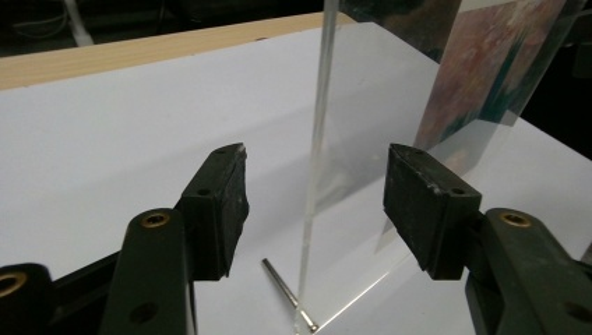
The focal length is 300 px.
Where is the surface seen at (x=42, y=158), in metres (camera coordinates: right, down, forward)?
(-0.243, -0.009, 0.287)

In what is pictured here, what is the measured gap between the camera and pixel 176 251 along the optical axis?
0.201ft

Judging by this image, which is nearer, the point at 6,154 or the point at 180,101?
the point at 6,154

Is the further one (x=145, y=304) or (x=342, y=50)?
(x=342, y=50)

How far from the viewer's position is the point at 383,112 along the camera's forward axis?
0.415ft

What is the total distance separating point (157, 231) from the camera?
0.07m

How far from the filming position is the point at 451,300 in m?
0.27

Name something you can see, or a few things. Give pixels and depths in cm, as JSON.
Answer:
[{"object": "pin", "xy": [288, 293], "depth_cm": 24.6}]

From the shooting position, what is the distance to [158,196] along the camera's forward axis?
0.935 ft

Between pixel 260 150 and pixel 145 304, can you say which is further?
pixel 260 150

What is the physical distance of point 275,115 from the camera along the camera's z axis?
391 mm

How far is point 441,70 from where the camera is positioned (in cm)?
13.7

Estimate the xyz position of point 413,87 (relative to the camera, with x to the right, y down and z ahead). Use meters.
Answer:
(0.051, -0.035, 0.131)

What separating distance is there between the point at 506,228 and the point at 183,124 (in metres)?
0.34

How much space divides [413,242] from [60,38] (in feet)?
6.16

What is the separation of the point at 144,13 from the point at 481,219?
2.01 m

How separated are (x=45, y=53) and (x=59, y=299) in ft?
1.63

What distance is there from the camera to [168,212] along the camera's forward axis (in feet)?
0.24
